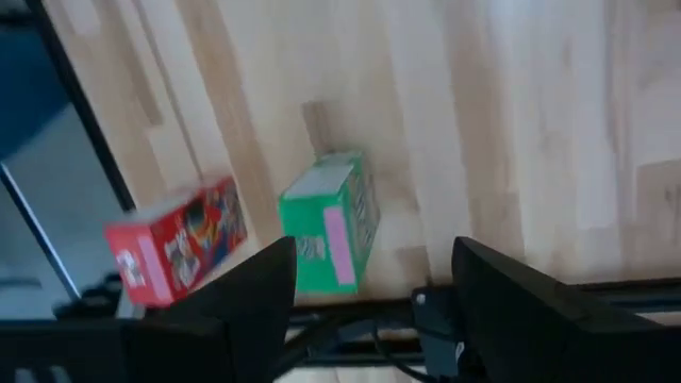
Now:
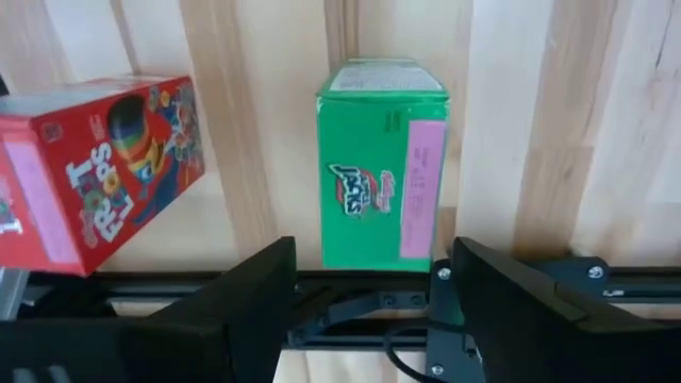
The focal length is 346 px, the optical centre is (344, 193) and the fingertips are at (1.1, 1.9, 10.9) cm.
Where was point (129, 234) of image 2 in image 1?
[197, 281]
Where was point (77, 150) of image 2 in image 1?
[169, 235]
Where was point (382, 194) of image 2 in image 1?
[319, 249]
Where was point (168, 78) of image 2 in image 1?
[218, 180]
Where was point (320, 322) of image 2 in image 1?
[332, 340]
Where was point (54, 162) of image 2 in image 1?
[159, 244]
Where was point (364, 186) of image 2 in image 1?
[309, 245]
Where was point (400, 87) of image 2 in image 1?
[316, 191]
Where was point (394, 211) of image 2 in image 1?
[327, 258]
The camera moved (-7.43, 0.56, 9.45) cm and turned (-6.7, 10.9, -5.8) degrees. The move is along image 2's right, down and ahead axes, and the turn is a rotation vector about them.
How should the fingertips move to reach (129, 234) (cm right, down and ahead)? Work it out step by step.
In image 1: (197, 281)
Lens distortion: small
Corrected for the turn = (197, 281) rotated by (6.7, -10.9, 5.8) degrees = (109, 226)
Parallax in x = 109 - 129 = -20 px
Pixels from centre = 109 - 344 = -235 px
Depth = (focal length * move right - pixels from centre * move ahead) / parallax = (346 * (-7.43) - (-235) * 9.45) / (-20) = (-2570.78 - (-2220.75)) / (-20) = -350.03 / (-20) = 17.5 cm
Right of the camera = (x - centre x) * depth / focal length = (129 - 344) * 17.5 / 346 = -10.9 cm
Down from the camera = (y - centre y) * depth / focal length = (234 - 193) * 17.5 / 346 = 2.1 cm
From the fingertips = (right, down, depth) - fingertips = (-10.9, 2.1, 17.5) - (1.1, 1.9, 10.9) = (-12.0, 0.2, 6.6) cm
Would the fingertips close on that exact spot? no
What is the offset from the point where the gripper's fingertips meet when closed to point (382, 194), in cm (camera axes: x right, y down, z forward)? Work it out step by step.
In image 1: (319, 249)
Lens distortion: small
Corrected for the turn = (319, 249) rotated by (6.7, -10.9, 5.8) degrees = (248, 203)
Parallax in x = 248 - 382 = -134 px
Pixels from centre = 248 - 344 = -96 px
Depth = (focal length * move right - pixels from centre * move ahead) / parallax = (346 * (-7.43) - (-96) * 9.45) / (-134) = (-2570.78 - (-907.2)) / (-134) = -1663.58 / (-134) = 12.4 cm
Right of the camera = (x - centre x) * depth / focal length = (382 - 344) * 12.4 / 346 = 1.4 cm
Down from the camera = (y - centre y) * depth / focal length = (194 - 193) * 12.4 / 346 = 0.0 cm
From the fingertips = (right, down, depth) - fingertips = (1.4, 0.0, 12.4) - (1.1, 1.9, 10.9) = (0.3, -1.9, 1.5) cm
Would the fingertips close on that exact spot? no
